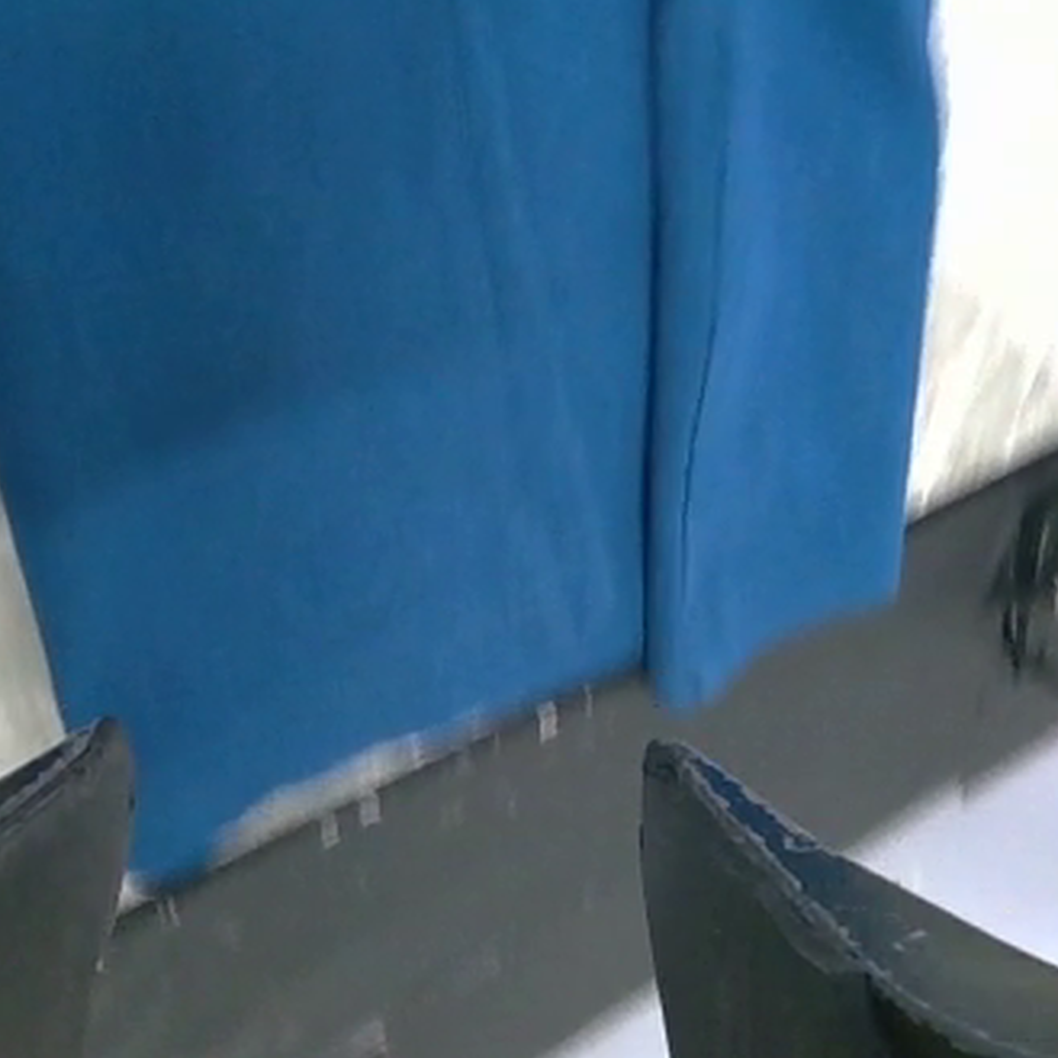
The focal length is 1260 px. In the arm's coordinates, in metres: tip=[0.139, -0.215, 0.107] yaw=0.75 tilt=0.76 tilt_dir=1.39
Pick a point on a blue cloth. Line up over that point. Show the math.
Blue cloth: at (426, 210)
Spot straight below the gripper: (66, 518)
Offset right in the picture ≈ 0.075 m
Offset up in the picture ≈ 0.045 m
Picture right, in the arm's axes = (cos(yaw), sin(yaw)) = (cos(0.75), sin(0.75)) = (0.732, 0.682)
Picture up, in the arm's axes = (-sin(yaw), cos(yaw)) = (-0.682, 0.732)
Move = offset right × picture right + offset up × picture up = 0.075 × (0.732, 0.682) + 0.045 × (-0.682, 0.732) = (0.024, 0.084) m
Target = tip + move = (0.139, -0.215) + (0.024, 0.084) = (0.163, -0.131) m
Length of the move = √(0.024² + 0.084²) = 0.087 m
Lined up already (within 0.02 m)? 0.087 ≥ 0.02, so no
